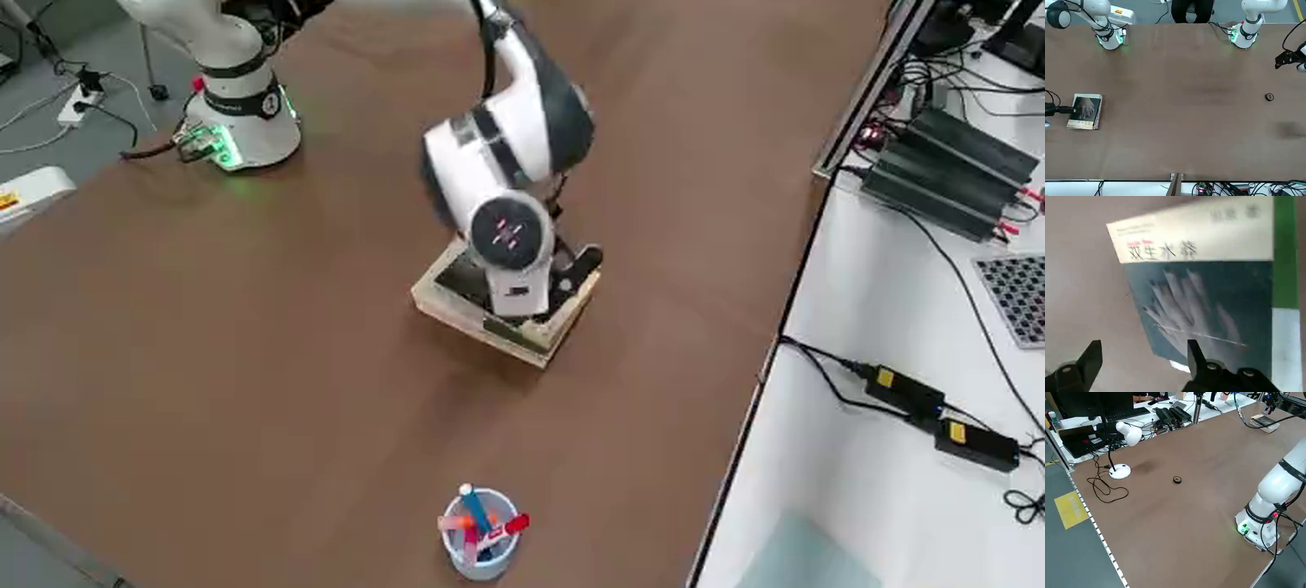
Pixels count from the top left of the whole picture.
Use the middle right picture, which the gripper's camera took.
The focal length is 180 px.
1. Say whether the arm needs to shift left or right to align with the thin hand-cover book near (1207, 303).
Should be right.
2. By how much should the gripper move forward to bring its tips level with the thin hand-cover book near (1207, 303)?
Looks like 0.041 m.
